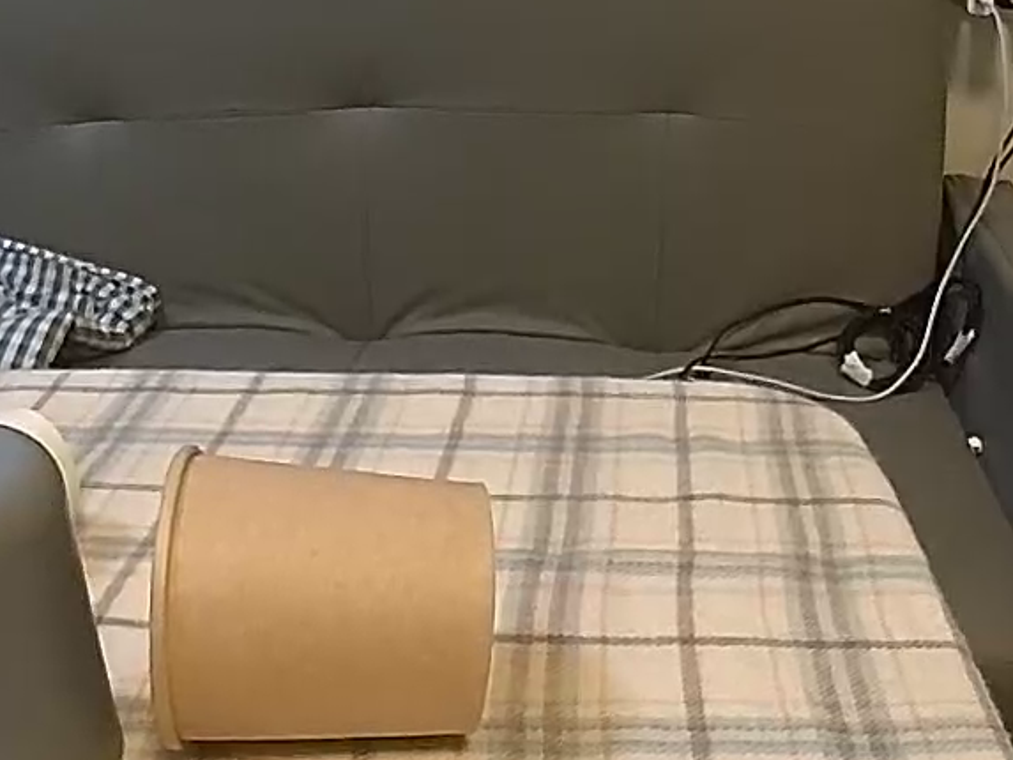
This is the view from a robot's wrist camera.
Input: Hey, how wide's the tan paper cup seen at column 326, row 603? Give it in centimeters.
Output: 8.8 cm or so.
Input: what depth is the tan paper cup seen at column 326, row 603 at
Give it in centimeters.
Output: Estimated at 27.8 cm.
